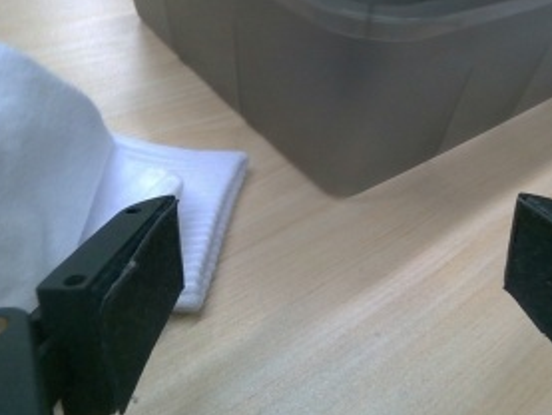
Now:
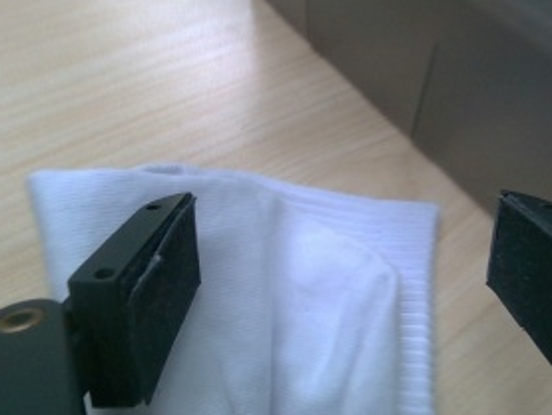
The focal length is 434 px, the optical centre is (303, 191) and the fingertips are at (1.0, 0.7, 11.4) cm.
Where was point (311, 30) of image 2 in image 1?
[175, 42]
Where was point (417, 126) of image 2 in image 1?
[242, 103]
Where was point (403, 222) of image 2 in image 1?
[213, 165]
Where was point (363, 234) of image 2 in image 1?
[177, 173]
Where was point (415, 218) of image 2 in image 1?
[223, 160]
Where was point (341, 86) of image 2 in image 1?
[197, 83]
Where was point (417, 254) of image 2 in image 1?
[217, 184]
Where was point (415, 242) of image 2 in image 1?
[217, 175]
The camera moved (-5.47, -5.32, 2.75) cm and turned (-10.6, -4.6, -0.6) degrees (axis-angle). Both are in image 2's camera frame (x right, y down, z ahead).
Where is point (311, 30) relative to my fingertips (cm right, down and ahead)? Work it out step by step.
In image 1: (175, 42)
Lens distortion: small
Without the rotation = (175, 42) rotated by (10.6, 4.6, 0.6) degrees = (205, -52)
Parallax in x = 205 - 311 = -106 px
Pixels from centre = 205 - 303 = -98 px
Depth = (focal length * move right - pixels from centre * move ahead) / parallax = (434 * (-5.47) - (-98) * 2.75) / (-106) = (-2373.98 - (-269.5)) / (-106) = -2104.48 / (-106) = 19.9 cm
Right of the camera = (x - centre x) * depth / focal length = (311 - 303) * 19.9 / 434 = 0.4 cm
Down from the camera = (y - centre y) * depth / focal length = (30 - 191) * 19.9 / 434 = -7.4 cm
From the fingertips = (right, down, depth) - fingertips = (0.4, -7.4, 19.9) - (1.0, 0.7, 11.4) = (-0.6, -8.1, 8.5) cm
Would the fingertips close on that exact spot? no
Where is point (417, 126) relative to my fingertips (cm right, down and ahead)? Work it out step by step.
In image 1: (242, 103)
Lens distortion: small
Without the rotation = (242, 103) rotated by (10.6, 4.6, 0.6) degrees = (276, 16)
Parallax in x = 276 - 417 = -141 px
Pixels from centre = 276 - 303 = -27 px
Depth = (focal length * move right - pixels from centre * move ahead) / parallax = (434 * (-5.47) - (-27) * 2.75) / (-141) = (-2373.98 - (-74.25)) / (-141) = -2299.73 / (-141) = 16.3 cm
Right of the camera = (x - centre x) * depth / focal length = (417 - 303) * 16.3 / 434 = 4.3 cm
Down from the camera = (y - centre y) * depth / focal length = (126 - 191) * 16.3 / 434 = -2.4 cm
From the fingertips = (right, down, depth) - fingertips = (4.3, -2.4, 16.3) - (1.0, 0.7, 11.4) = (3.3, -3.1, 4.9) cm
Would the fingertips close on that exact spot? no
